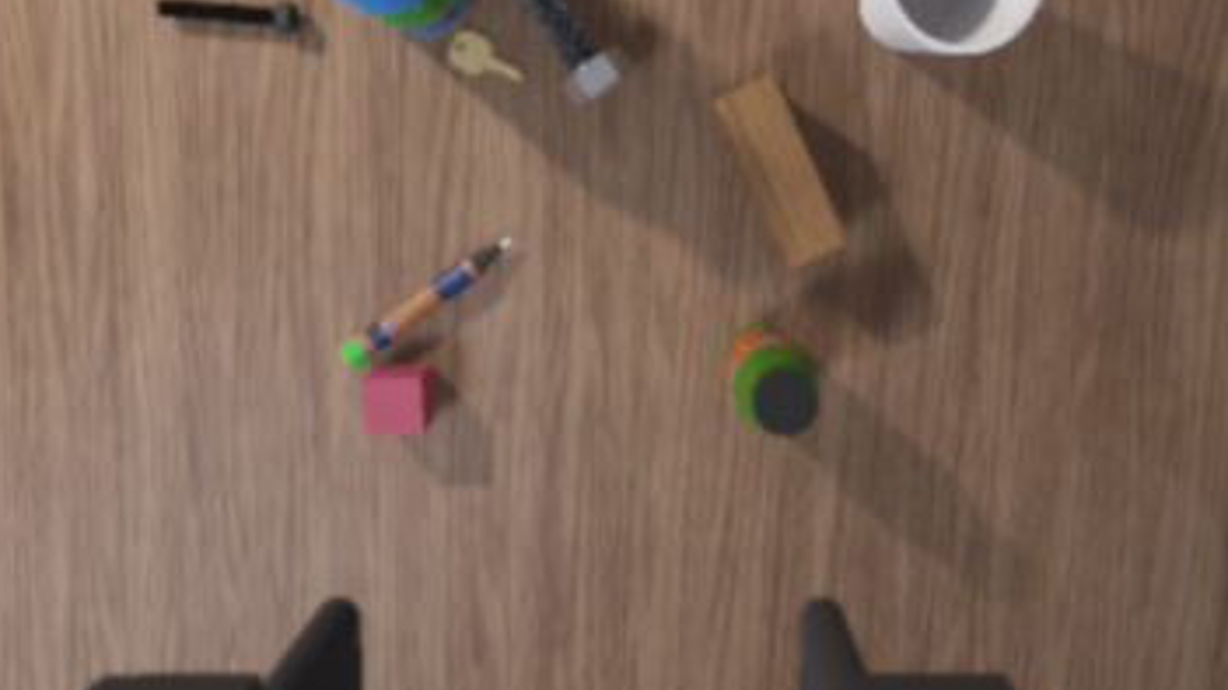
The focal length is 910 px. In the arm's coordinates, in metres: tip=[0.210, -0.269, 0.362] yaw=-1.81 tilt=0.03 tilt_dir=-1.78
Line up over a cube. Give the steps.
Cube: at (400, 401)
Spot straight below the gripper: (619, 284)
Offset right in the picture ≈ -0.112 m
Offset up in the picture ≈ -0.056 m
Picture right, in the arm's axes = (cos(yaw), sin(yaw)) = (cos(-1.81), sin(-1.81)) = (-0.237, -0.972)
Picture up, in the arm's axes = (-sin(yaw), cos(yaw)) = (0.972, -0.237)
Move = offset right × picture right + offset up × picture up = -0.112 × (-0.237, -0.972) + (-0.056) × (0.972, -0.237) = (-0.028, 0.122) m
New position = tip + move = (0.210, -0.269) + (-0.028, 0.122) = (0.182, -0.147) m
Length of the move = √((-0.028)² + 0.122²) = 0.125 m
Already lined up (within 0.02 m)? 0.125 ≥ 0.02, so no
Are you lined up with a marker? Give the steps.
Marker: at (421, 306)
Spot straight below the gripper: (619, 284)
Offset right in the picture ≈ -0.104 m
Offset up in the picture ≈ -0.010 m
Picture right, in the arm's axes = (cos(yaw), sin(yaw)) = (cos(-1.81), sin(-1.81)) = (-0.237, -0.972)
Picture up, in the arm's axes = (-sin(yaw), cos(yaw)) = (0.972, -0.237)
Move = offset right × picture right + offset up × picture up = -0.104 × (-0.237, -0.972) + (-0.010) × (0.972, -0.237) = (0.015, 0.103) m
New position = tip + move = (0.210, -0.269) + (0.015, 0.103) = (0.225, -0.166) m
Length of the move = √(0.015² + 0.103²) = 0.104 m
Lined up (within 0.02 m)? 0.104 ≥ 0.02, so no
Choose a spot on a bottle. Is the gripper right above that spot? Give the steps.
Bottle: at (771, 380)
Spot straight below the gripper: (619, 284)
Offset right in the picture ≈ 0.069 m
Offset up in the picture ≈ -0.031 m
Picture right, in the arm's axes = (cos(yaw), sin(yaw)) = (cos(-1.81), sin(-1.81)) = (-0.237, -0.972)
Picture up, in the arm's axes = (-sin(yaw), cos(yaw)) = (0.972, -0.237)
Move = offset right × picture right + offset up × picture up = 0.069 × (-0.237, -0.972) + (-0.031) × (0.972, -0.237) = (-0.046, -0.060) m
New position = tip + move = (0.210, -0.269) + (-0.046, -0.060) = (0.164, -0.329) m
Length of the move = √((-0.046)² + (-0.060)²) = 0.076 m
Lined up (within 0.02 m)? 0.076 ≥ 0.02, so no
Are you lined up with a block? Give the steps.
Block: at (778, 173)
Spot straight below the gripper: (619, 284)
Offset right in the picture ≈ 0.079 m
Offset up in the picture ≈ 0.061 m
Picture right, in the arm's axes = (cos(yaw), sin(yaw)) = (cos(-1.81), sin(-1.81)) = (-0.237, -0.972)
Picture up, in the arm's axes = (-sin(yaw), cos(yaw)) = (0.972, -0.237)
Move = offset right × picture right + offset up × picture up = 0.079 × (-0.237, -0.972) + 0.061 × (0.972, -0.237) = (0.041, -0.091) m
New position = tip + move = (0.210, -0.269) + (0.041, -0.091) = (0.251, -0.360) m
Length of the move = √(0.041² + (-0.091)²) = 0.100 m
Lined up (within 0.02 m)? 0.100 ≥ 0.02, so no
